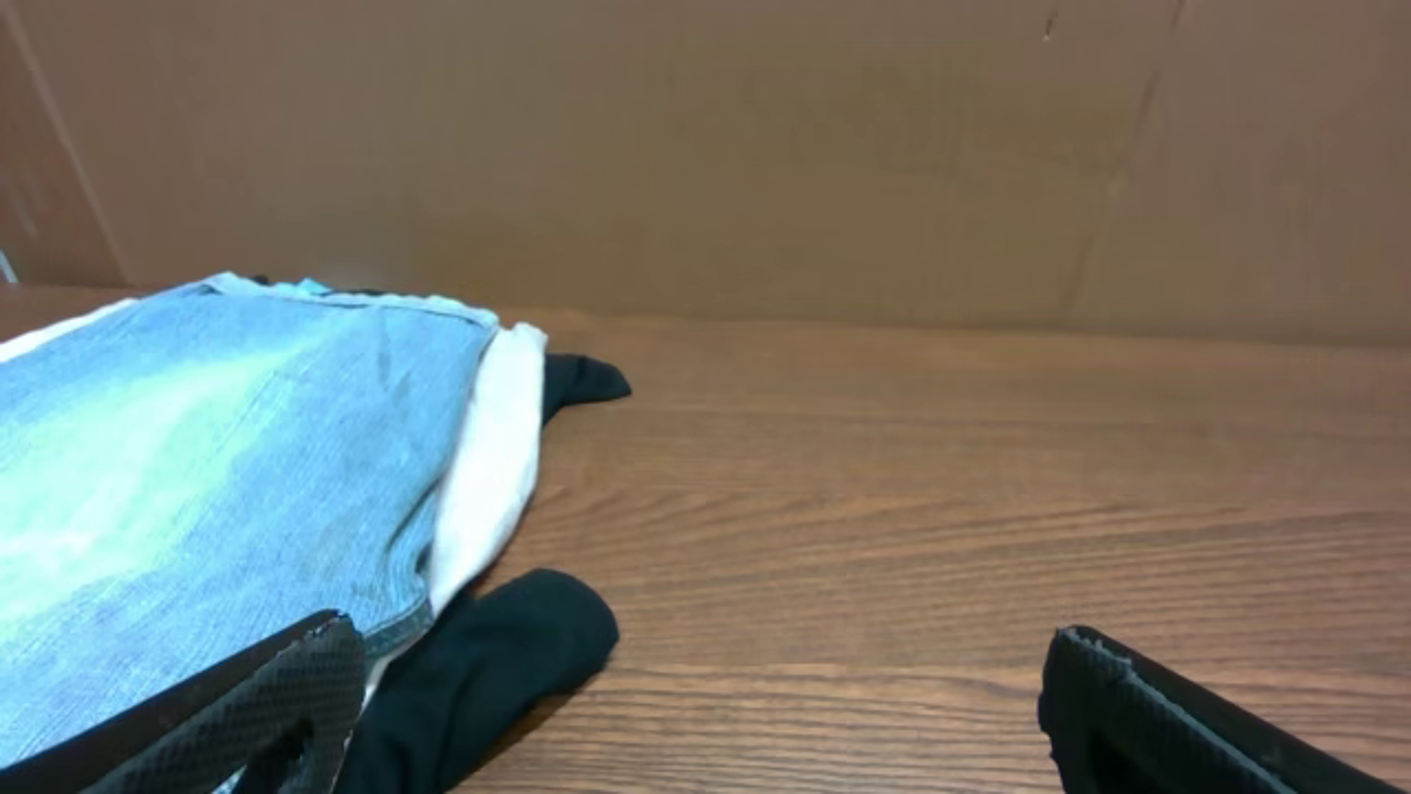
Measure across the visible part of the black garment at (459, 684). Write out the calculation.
True size ≈ 4.7 cm
Edge pixels: (423, 638), (500, 735)
Apparent size = √((500 - 423)² + (735 - 638)²) = 124 px
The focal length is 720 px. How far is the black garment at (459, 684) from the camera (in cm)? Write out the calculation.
Depth = focal length · true size / apparent size = 720 · 4.7 / 124 = 27.3 cm
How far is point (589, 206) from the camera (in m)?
0.569
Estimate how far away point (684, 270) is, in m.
0.603
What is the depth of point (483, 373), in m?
0.447
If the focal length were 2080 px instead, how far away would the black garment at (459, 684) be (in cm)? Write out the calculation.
Depth = focal length · true size / apparent size = 2080 · 4.7 / 124 = 78.8 cm
